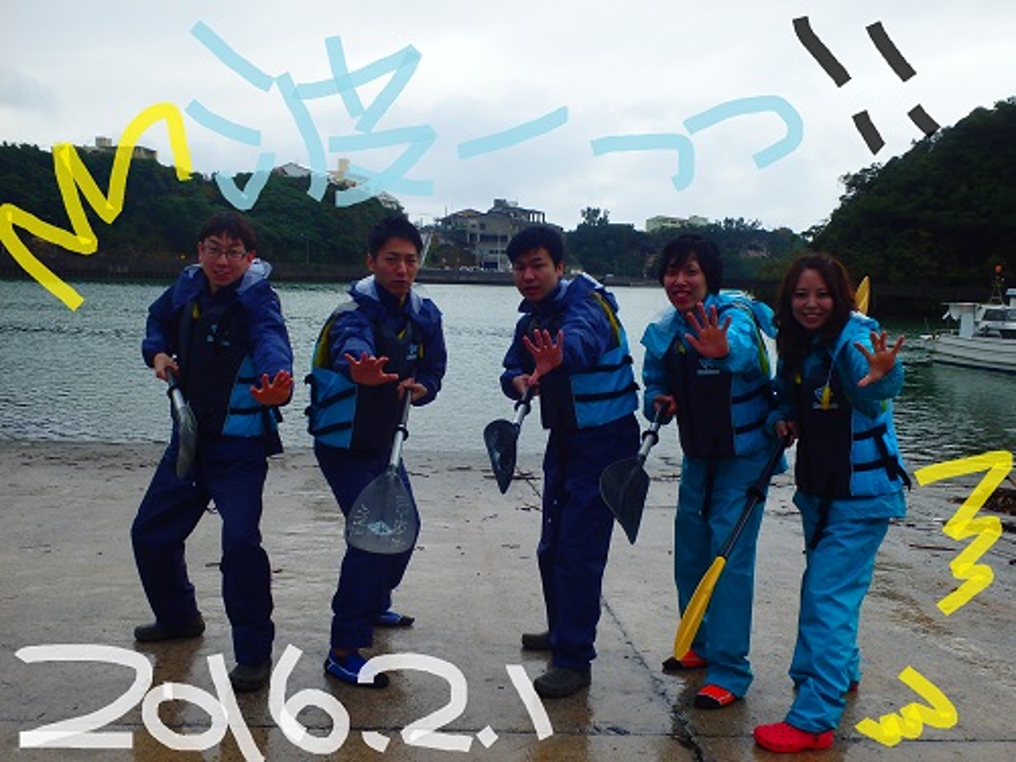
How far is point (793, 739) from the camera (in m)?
3.130
